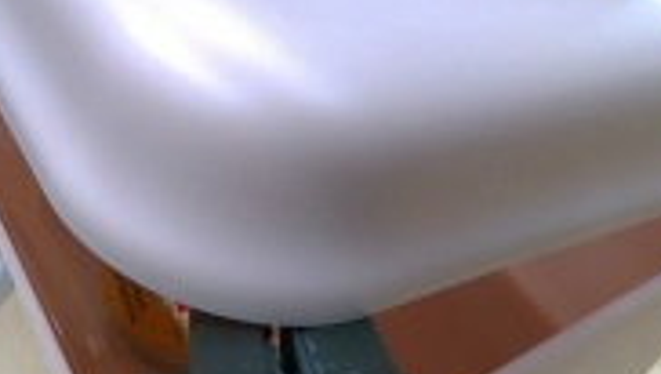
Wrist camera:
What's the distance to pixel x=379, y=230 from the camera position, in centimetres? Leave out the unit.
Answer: 8.7
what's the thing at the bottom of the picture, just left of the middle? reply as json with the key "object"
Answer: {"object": "dark grey gripper fingers"}
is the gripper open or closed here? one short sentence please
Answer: the gripper looks nearly closed, with only a narrow gap showing between its fingers.
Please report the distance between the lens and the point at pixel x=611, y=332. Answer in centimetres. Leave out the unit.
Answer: 16.3
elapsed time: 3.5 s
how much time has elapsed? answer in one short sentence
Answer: 3.5 seconds have elapsed.
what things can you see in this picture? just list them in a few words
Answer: big silvery-white rounded object, dark grey gripper fingers, reddish-brown surface with pale edges, orange item
